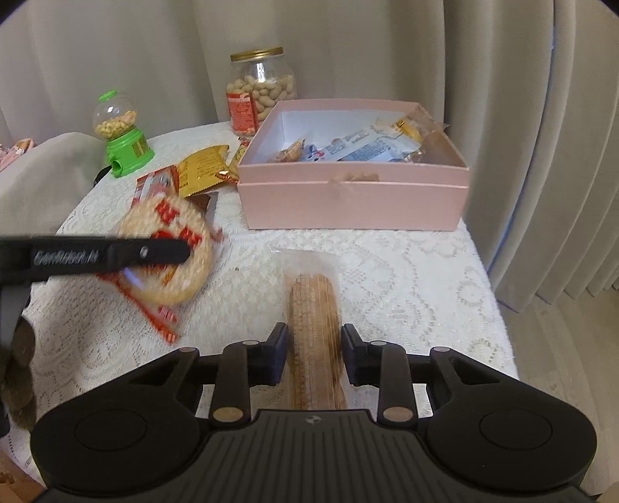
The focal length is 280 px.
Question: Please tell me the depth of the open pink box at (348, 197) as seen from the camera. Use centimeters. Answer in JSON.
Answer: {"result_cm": 23.6}

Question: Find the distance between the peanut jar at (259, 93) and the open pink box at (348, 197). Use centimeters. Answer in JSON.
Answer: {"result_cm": 27.3}

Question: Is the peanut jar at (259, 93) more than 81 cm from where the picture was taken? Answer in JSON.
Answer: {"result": false}

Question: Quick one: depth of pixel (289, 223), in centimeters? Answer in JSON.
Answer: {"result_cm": 26.0}

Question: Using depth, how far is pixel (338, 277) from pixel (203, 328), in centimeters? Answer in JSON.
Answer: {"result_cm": 11.0}

